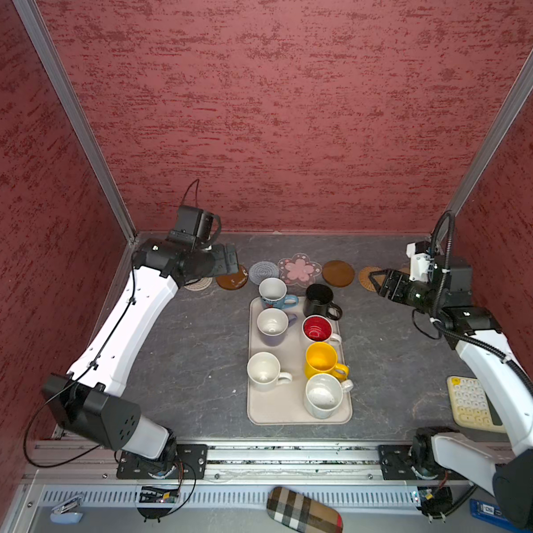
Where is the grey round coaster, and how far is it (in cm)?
(259, 271), 111.6 cm
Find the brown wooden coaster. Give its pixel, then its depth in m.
(338, 273), 1.115 m
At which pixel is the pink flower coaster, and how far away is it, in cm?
(299, 270), 112.7 cm
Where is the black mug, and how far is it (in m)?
(318, 301), 0.997 m
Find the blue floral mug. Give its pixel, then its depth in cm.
(272, 290), 99.6 cm
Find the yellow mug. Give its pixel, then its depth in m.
(320, 358), 0.897 m
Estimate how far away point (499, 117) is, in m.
0.899
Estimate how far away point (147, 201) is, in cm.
116.5
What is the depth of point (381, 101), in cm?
87.6
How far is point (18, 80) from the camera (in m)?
0.723
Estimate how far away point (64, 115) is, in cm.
88.3
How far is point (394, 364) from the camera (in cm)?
91.8
